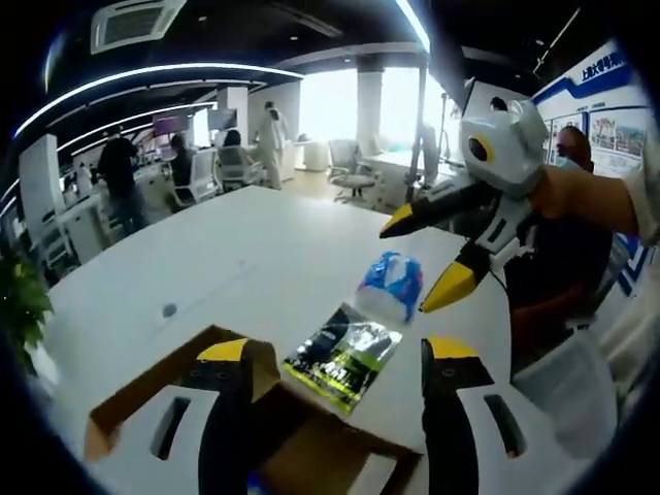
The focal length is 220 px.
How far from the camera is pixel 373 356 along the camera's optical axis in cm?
29.0

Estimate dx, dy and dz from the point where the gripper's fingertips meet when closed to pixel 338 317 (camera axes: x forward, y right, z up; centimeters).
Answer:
(23.3, 0.4, -7.2)

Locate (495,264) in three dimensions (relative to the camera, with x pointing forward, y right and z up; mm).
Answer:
(134, 120, -15)

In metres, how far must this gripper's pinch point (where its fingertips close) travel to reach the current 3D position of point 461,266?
0.107

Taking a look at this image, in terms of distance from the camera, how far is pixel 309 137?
4.423 meters

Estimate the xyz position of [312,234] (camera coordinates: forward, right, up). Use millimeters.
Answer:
(617, -71, 30)

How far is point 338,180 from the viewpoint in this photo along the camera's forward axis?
2.586m

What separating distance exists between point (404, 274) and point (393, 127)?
177.61 inches

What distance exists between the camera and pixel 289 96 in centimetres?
448.7

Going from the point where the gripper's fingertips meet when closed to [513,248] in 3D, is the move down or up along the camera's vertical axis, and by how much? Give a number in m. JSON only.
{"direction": "up", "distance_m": 0.048}

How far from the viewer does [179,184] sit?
1.895 m

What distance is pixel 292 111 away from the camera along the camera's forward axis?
459.7 cm

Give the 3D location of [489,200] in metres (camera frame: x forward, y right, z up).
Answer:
(0.173, 0.148, 0.044)

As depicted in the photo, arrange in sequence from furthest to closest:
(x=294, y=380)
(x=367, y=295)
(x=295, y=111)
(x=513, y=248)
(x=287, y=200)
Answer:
(x=295, y=111), (x=287, y=200), (x=367, y=295), (x=294, y=380), (x=513, y=248)

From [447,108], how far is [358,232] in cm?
155.4

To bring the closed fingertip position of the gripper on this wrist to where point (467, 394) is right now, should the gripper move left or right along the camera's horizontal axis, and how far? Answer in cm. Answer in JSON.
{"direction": "right", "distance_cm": 4.9}

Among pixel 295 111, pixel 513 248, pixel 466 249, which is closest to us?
pixel 513 248

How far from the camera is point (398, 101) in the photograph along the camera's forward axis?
370.6cm

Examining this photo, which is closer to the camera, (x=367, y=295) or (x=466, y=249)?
(x=466, y=249)

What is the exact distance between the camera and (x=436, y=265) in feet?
1.639

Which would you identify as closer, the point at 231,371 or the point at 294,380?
the point at 231,371

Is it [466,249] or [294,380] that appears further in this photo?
[294,380]

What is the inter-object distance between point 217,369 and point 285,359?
24.2cm

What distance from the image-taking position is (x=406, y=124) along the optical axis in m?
3.841

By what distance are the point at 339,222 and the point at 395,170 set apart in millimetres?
1663

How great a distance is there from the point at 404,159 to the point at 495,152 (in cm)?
247.8

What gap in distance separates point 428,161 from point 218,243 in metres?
0.838
